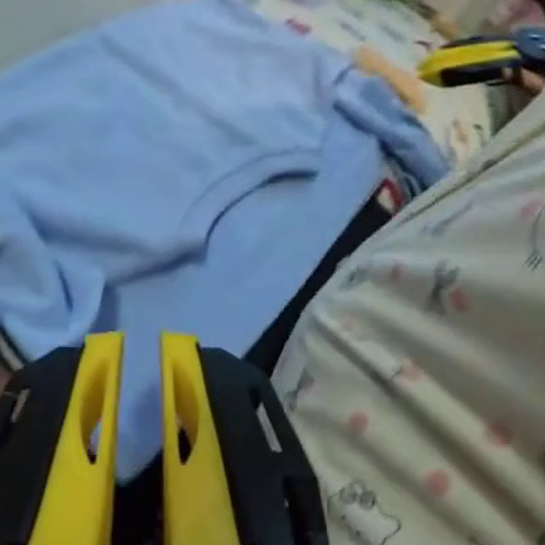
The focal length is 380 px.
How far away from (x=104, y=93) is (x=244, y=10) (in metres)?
0.38

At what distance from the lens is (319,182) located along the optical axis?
0.49 metres

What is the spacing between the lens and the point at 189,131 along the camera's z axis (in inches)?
16.97

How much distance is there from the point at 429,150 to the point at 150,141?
47.1cm

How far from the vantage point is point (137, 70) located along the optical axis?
1.457ft

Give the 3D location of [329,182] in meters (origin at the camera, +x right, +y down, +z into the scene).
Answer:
(0.076, -0.114, 0.494)

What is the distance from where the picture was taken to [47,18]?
43.6cm

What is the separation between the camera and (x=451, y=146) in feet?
2.42

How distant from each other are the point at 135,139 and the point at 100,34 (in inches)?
8.66

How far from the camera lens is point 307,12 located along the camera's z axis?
2.462 ft

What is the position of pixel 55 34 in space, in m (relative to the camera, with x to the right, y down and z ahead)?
(-0.272, -0.358, 0.426)

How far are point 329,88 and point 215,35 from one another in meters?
0.20

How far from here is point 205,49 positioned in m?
0.52

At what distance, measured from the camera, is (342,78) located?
2.086 ft

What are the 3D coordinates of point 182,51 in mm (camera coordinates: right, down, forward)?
(-105, -321, 494)

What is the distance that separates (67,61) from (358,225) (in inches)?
16.86

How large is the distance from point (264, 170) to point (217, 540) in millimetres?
428

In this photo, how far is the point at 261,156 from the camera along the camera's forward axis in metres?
0.46
